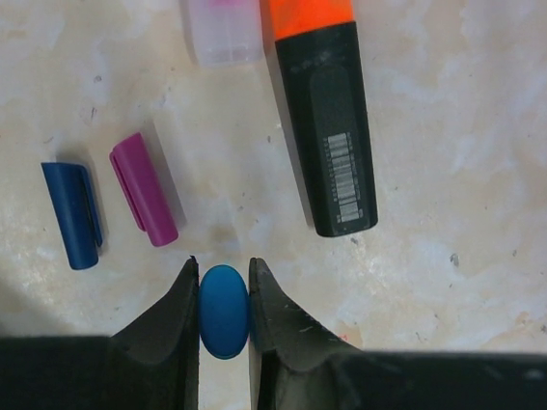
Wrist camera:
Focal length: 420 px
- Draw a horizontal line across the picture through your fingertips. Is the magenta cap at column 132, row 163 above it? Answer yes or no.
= Yes
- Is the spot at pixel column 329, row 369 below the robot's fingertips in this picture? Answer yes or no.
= Yes
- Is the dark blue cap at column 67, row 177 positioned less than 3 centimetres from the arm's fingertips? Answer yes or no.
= No
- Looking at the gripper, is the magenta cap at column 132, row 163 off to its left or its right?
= left
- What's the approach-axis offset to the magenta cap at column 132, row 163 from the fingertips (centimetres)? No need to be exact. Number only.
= 3
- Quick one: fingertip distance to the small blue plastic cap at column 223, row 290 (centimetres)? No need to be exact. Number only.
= 3
